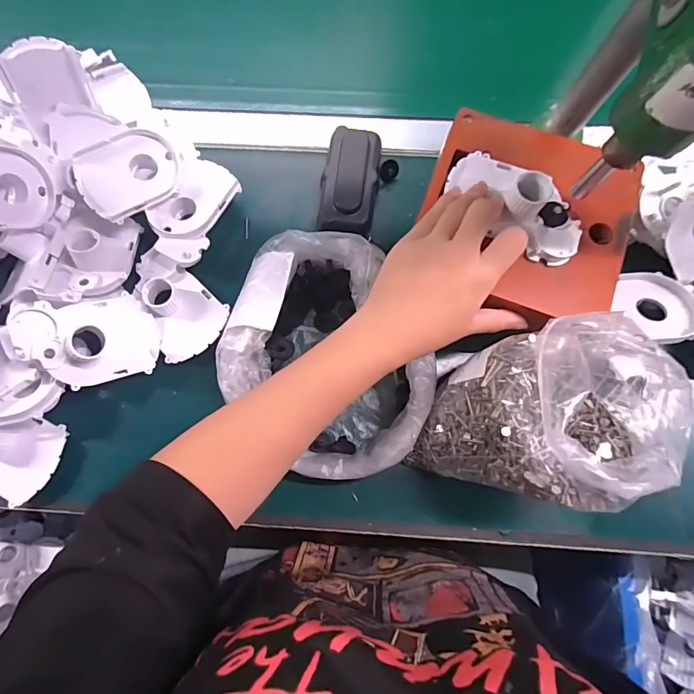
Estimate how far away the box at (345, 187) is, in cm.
40.6
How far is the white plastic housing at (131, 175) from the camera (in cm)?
38.0
